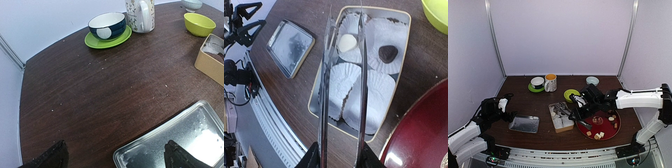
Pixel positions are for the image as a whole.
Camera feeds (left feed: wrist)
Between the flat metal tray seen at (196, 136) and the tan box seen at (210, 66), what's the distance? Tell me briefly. I get 0.149 metres.
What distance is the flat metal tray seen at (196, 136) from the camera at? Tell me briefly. About 0.153 metres from the camera.
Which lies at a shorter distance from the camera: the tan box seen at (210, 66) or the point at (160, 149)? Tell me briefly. The point at (160, 149) is closer to the camera.
